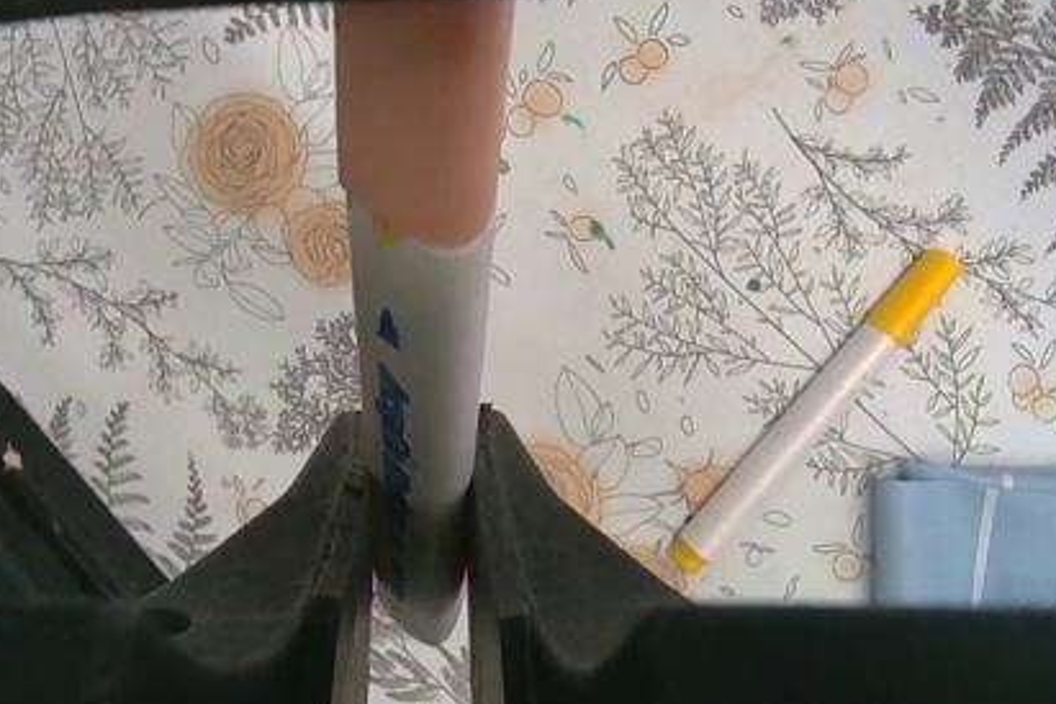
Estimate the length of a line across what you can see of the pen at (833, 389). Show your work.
Physical span ≈ 12.2 cm
Edges: (679, 564), (952, 256)
Apparent span = √((952 − 679)² + (564 − 256)²) = 412 px
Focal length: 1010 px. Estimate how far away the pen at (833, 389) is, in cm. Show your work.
Depth = focal length × physical span ÷ apparent span = 1010 × 12.2 ÷ 412 = 29.9 cm
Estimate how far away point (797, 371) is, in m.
0.311
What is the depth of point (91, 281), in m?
0.337
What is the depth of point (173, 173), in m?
0.334
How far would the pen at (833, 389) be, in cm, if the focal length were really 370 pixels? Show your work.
Depth = focal length × physical span ÷ apparent span = 370 × 12.2 ÷ 412 = 11.0 cm
